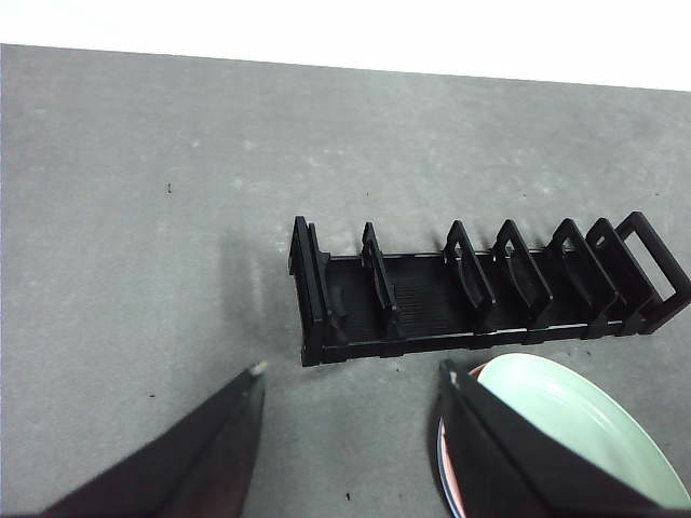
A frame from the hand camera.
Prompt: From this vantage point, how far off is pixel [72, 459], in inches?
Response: 14.7 in.

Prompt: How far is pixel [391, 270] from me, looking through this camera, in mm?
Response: 533 mm.

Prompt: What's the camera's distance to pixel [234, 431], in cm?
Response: 9.7 cm.

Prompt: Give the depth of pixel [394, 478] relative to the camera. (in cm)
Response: 40.6 cm.

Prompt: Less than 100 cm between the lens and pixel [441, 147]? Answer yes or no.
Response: Yes.

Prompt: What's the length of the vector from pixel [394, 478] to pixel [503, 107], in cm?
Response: 62.1 cm.

